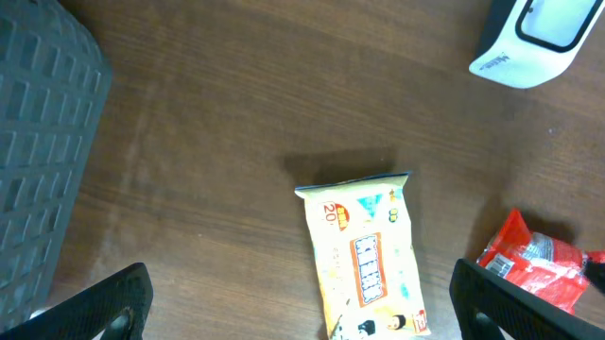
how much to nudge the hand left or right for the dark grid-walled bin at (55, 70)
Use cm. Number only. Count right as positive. -19.3
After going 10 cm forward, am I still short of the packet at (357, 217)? yes
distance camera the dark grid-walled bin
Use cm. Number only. 23.7
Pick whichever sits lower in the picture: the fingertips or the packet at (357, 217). the fingertips
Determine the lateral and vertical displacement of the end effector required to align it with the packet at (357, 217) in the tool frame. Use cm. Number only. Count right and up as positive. (+6.1, -12.5)
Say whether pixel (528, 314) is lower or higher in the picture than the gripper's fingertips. lower
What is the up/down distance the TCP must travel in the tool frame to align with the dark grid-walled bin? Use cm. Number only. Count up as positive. +3.8
